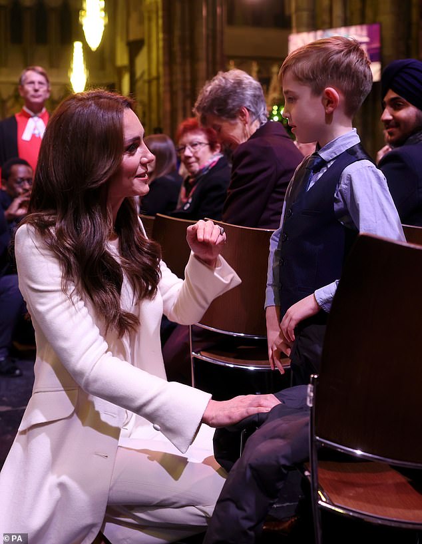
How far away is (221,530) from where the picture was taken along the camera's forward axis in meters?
1.58

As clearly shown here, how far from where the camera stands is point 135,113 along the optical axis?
213 cm

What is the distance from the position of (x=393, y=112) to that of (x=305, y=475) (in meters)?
2.04

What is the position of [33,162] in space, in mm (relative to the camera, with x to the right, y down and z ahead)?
(-1526, -939, 6172)

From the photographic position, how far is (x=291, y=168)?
3.44 meters

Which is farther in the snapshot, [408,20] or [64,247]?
[408,20]

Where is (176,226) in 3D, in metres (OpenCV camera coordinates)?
(-0.16, -0.21, 3.26)

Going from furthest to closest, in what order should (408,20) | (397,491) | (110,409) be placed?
(408,20) → (110,409) → (397,491)

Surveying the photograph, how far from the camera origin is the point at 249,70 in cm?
2086

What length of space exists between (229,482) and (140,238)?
0.91 metres

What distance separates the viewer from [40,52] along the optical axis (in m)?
24.8

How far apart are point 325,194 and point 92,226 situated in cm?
68

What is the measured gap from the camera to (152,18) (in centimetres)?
1798

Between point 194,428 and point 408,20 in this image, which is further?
point 408,20

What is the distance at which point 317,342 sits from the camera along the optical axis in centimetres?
208

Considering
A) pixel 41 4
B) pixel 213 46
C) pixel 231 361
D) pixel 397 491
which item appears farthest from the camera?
pixel 41 4

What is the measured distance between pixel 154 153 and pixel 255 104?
318 cm

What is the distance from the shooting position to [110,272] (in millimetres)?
2035

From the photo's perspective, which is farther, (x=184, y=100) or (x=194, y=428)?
(x=184, y=100)

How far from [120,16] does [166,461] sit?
23.5 m

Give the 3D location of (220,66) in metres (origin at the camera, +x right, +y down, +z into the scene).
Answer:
(0.19, -4.14, 14.48)

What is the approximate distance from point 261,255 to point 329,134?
2.62 feet

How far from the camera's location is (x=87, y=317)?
75.3 inches
